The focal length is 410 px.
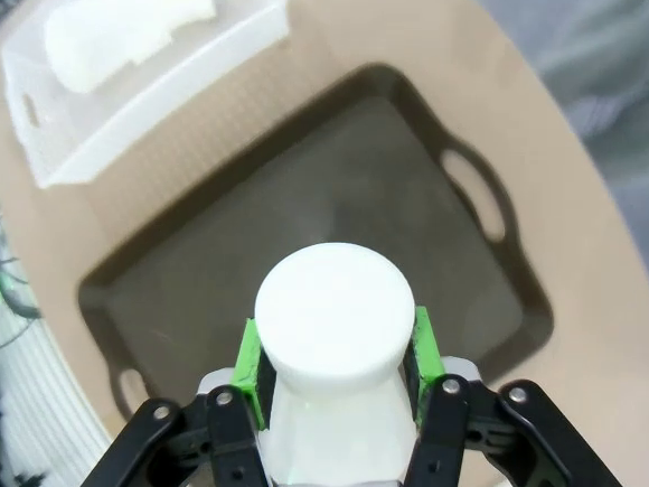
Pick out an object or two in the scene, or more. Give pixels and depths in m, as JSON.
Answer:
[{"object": "tray", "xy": [199, 259], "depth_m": 0.370}, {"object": "flask", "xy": [336, 331], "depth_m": 0.119}]

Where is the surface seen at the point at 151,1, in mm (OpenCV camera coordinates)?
(-164, -227, 311)

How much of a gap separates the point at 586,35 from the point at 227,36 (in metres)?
0.607

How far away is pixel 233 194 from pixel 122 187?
0.127 meters

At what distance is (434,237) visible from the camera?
1.136 ft

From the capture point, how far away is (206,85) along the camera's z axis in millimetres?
363

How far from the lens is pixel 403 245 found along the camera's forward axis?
0.349 meters

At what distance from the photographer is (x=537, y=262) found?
1.113ft

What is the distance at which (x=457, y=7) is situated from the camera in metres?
0.340

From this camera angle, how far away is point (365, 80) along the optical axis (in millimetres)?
328

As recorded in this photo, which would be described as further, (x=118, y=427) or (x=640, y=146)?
(x=640, y=146)

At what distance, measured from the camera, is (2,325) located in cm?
56.9

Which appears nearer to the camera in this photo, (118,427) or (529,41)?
(118,427)

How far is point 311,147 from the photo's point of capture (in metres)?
0.356

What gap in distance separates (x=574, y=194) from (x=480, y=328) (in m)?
0.157

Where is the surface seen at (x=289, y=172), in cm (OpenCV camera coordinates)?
(-3.2, -6.3, 35.9)

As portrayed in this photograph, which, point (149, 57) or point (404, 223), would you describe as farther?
point (149, 57)

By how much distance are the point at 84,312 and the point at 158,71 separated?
260 mm
